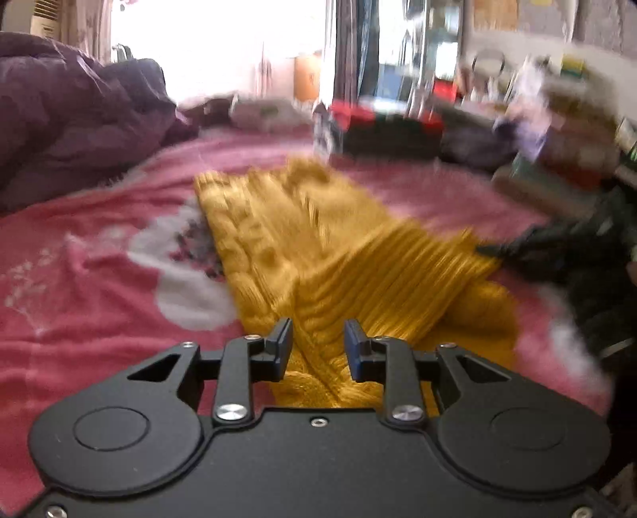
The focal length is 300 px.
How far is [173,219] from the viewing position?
32.3cm

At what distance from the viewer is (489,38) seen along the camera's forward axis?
1.291 metres

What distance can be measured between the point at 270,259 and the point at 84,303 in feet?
0.590

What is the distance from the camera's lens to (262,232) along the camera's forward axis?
27.3 cm

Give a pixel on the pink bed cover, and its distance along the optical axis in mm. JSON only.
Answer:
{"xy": [80, 303], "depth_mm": 202}

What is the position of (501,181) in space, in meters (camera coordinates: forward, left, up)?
(0.471, -0.340, 0.140)

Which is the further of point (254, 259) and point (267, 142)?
point (267, 142)

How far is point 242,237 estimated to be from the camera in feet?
0.861

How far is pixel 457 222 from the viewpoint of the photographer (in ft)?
1.179

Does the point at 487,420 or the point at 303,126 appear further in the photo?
the point at 303,126

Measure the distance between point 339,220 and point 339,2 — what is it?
243.0 centimetres

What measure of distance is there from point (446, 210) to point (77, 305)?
454 mm

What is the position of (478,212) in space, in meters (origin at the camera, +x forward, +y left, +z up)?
(0.396, -0.236, 0.066)

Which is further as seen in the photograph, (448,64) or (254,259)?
(448,64)

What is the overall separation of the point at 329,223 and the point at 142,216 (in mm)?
241

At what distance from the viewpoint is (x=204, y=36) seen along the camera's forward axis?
2.523 m

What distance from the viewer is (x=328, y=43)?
1969mm

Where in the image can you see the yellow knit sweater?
(319,255)

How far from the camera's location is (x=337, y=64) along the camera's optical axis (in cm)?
200.8
